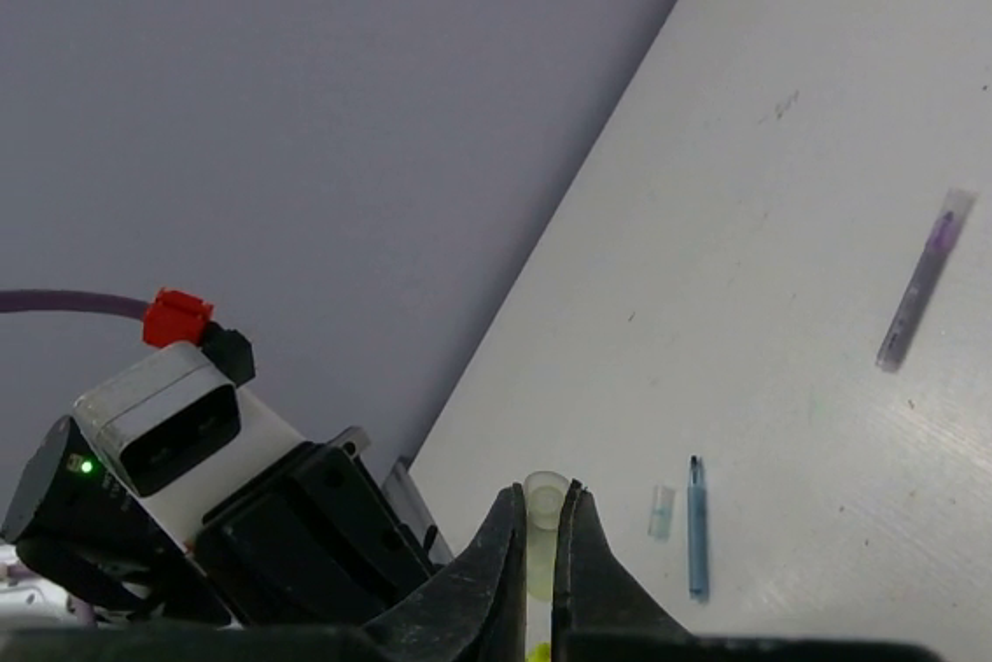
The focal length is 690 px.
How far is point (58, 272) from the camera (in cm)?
62.5
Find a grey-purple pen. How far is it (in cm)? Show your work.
Location: (954, 211)
Opposite edges: (883, 370), (963, 191)
Size in pixels = √((963 − 883)² + (370 − 191)²) = 196 px
Real size ≈ 12.4 cm
Depth = focal length × real size / size in pixels = 690 × 12.4 / 196 = 43.7 cm
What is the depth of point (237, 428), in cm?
25.1
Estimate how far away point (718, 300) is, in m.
0.560
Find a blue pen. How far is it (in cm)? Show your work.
Location: (697, 489)
Opposite edges: (698, 457), (698, 599)
Size in pixels = 599 − 457 = 142 px
Real size ≈ 10.5 cm
Depth = focal length × real size / size in pixels = 690 × 10.5 / 142 = 51.0 cm
